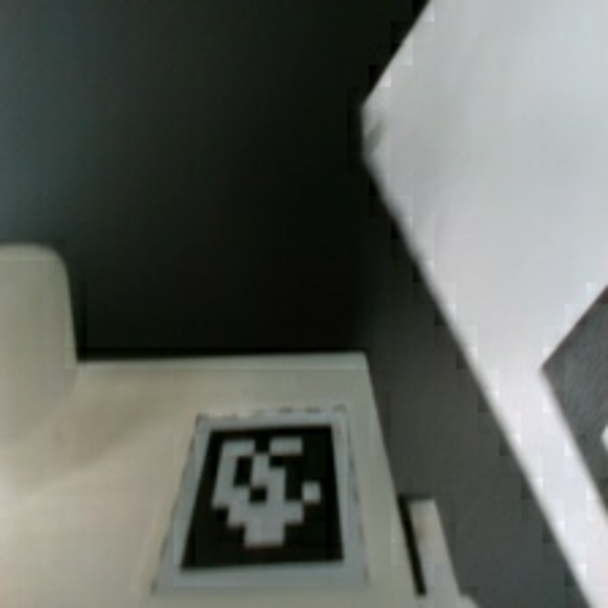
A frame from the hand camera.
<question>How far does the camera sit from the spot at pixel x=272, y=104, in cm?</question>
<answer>I'd estimate 9.1 cm.</answer>
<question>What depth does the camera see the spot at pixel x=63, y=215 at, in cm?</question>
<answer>The depth is 9.6 cm.</answer>
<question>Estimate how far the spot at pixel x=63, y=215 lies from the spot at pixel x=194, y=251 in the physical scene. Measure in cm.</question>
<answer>The distance is about 2.9 cm.</answer>
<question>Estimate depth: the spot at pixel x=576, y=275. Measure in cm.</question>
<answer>The depth is 9.7 cm.</answer>
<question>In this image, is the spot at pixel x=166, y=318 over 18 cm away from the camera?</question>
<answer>no</answer>
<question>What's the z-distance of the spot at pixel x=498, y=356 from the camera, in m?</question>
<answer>Approximately 0.101 m.</answer>
